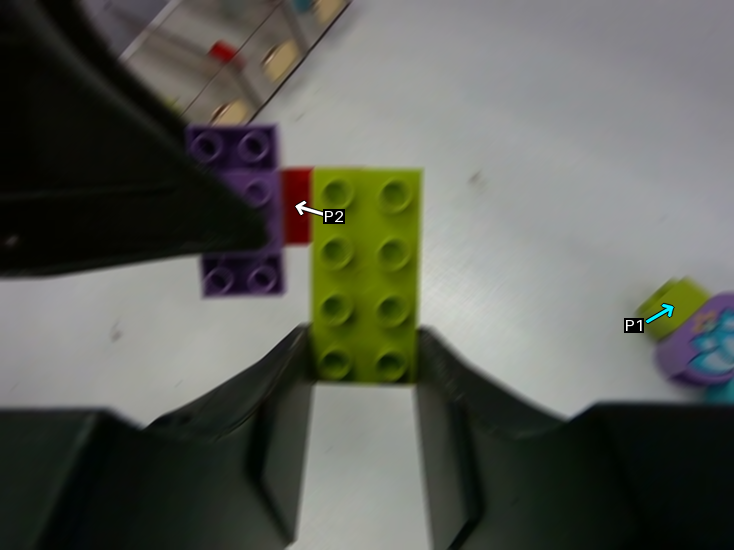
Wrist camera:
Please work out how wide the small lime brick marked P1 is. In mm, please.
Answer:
24
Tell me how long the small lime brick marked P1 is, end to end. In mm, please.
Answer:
41
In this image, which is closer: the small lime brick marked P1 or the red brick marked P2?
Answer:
red brick
